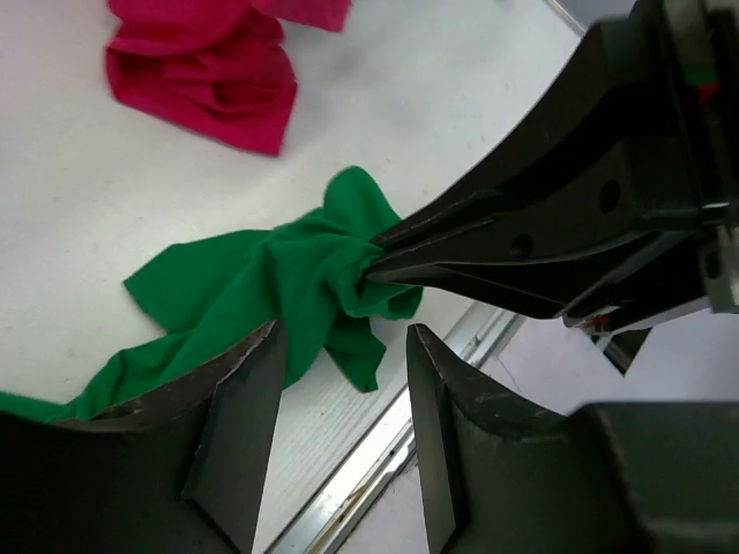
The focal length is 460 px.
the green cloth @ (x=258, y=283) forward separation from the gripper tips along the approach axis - 8.2 centimeters
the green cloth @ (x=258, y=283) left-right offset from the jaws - Left 5.4 centimeters
